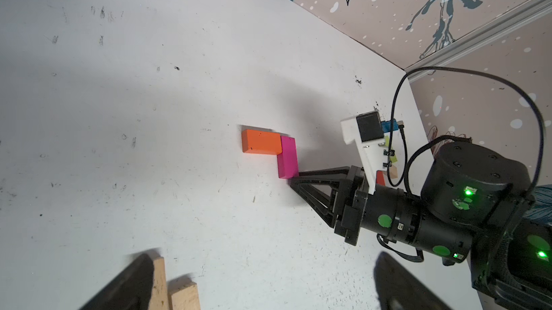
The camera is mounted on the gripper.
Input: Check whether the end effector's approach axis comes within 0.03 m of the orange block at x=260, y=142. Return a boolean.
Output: false
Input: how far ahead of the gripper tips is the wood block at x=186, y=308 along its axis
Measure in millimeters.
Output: The wood block at x=186, y=308 is 58 mm ahead.
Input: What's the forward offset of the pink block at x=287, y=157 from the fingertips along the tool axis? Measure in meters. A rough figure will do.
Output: Around 0.23 m forward.
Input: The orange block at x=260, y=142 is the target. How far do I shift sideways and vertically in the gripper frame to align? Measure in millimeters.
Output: Go 2 mm to the left and 66 mm down.
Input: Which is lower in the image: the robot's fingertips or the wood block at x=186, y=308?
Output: In the image, the wood block at x=186, y=308 appears lower than the robot's fingertips.
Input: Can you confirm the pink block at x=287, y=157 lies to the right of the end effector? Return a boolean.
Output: true
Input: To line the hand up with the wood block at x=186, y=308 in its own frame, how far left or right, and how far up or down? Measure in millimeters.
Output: In the gripper's frame, pointing the fingers straight at the wood block at x=186, y=308 calls for a shift of 71 mm to the left and 144 mm down.
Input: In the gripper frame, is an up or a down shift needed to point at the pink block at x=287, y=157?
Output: For pointing at the pink block at x=287, y=157, the required vertical shift in the gripper's own frame is down.
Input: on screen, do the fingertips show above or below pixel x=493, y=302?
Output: The fingertips appear above pixel x=493, y=302 in the image.
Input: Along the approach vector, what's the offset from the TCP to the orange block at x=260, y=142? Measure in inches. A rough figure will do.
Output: 9 in from the fingertips.
